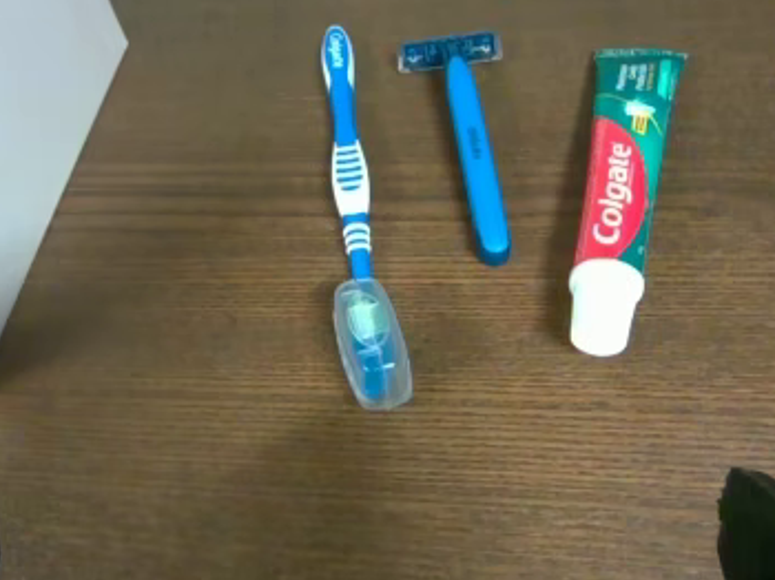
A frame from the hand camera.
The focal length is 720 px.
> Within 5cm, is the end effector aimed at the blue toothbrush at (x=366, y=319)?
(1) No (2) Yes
(2)
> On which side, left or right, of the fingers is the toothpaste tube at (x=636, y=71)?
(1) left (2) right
(2)
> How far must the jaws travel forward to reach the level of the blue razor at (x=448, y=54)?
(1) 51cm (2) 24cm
(2)
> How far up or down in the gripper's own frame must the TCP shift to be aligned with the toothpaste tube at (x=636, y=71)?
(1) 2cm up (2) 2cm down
(1)
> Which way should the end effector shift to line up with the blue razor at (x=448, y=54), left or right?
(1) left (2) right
(2)
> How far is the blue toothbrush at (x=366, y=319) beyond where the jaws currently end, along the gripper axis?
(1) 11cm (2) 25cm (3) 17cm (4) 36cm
(1)
